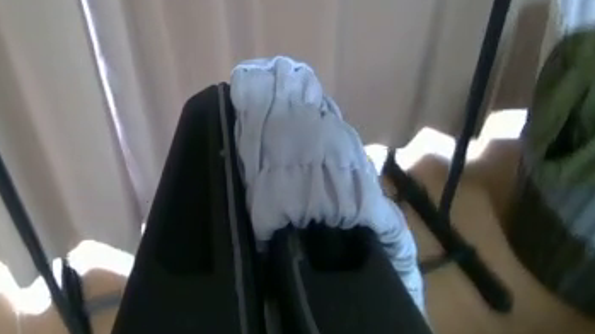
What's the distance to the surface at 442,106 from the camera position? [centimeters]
125.5 cm.
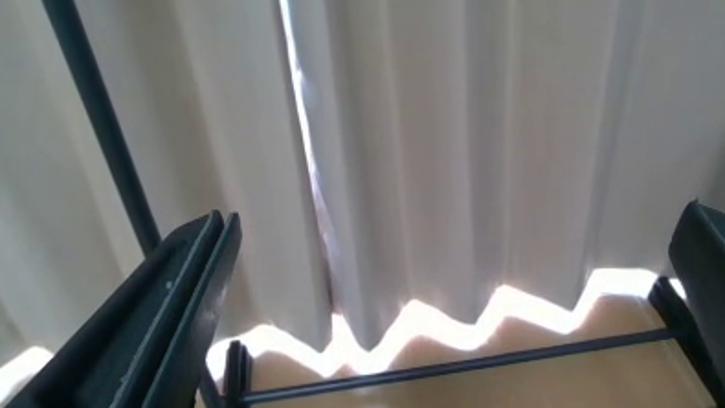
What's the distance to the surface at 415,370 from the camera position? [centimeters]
94.0 cm.
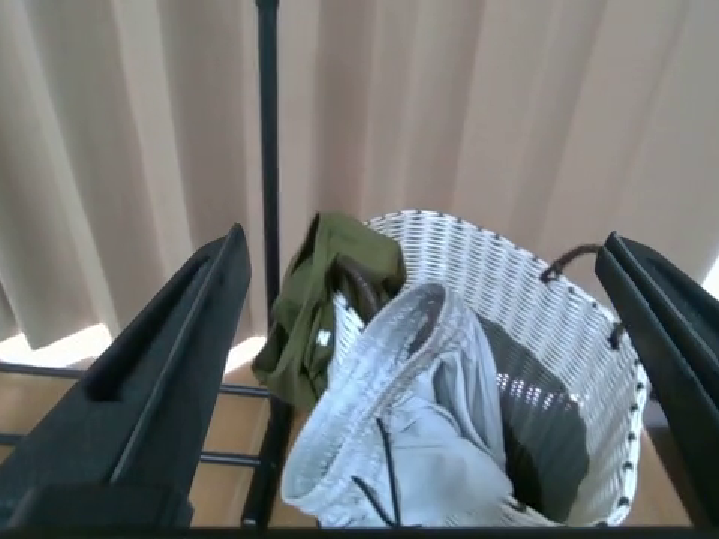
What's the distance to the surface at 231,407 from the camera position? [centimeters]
90.4 cm.
